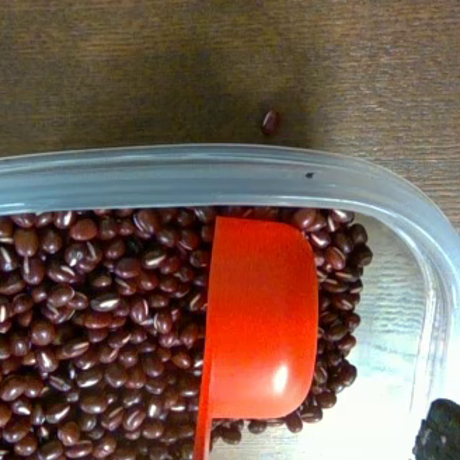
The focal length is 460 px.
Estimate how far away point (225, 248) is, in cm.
11.6
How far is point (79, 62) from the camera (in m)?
0.156
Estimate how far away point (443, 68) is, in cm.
15.4
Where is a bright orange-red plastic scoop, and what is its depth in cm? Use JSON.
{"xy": [262, 278], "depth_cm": 11.3}
